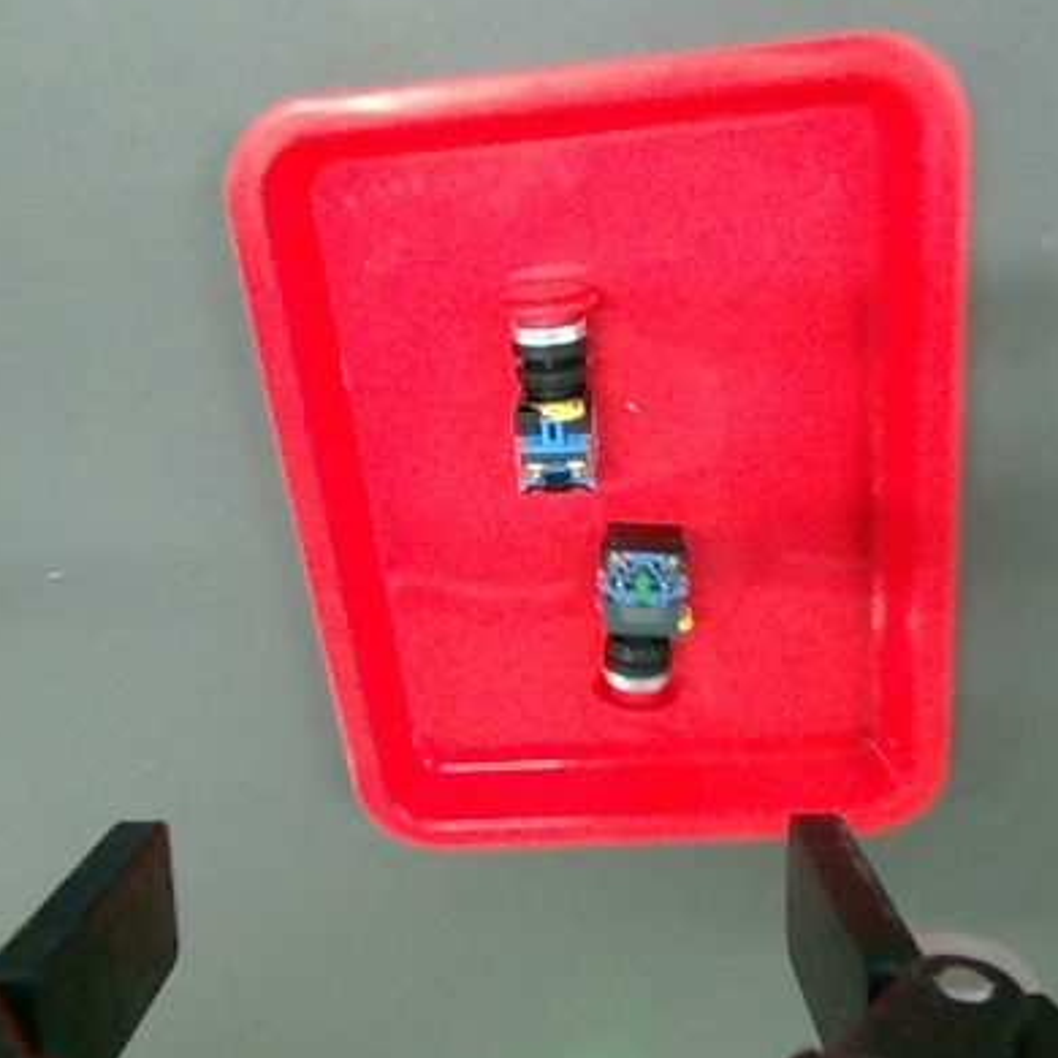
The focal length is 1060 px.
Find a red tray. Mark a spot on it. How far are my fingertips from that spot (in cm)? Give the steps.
Where the fingertips would meet: pixel (485, 886), depth ≈ 16.4 cm
Red tray: pixel (755, 204), depth ≈ 39.7 cm
Forward = object depth − fingertip depth = 39.7 − 16.4 = 23.3 cm
Right of the fingertips ≈ 8.8 cm
Down from the fingertips ≈ -17.0 cm
Total distance = √(forward² + right² + down²) = √(23.3² + 8.8² + (-17.0)²) = 30.2 cm
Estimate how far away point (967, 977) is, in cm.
10.4
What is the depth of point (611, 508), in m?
0.451
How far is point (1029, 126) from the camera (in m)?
0.380
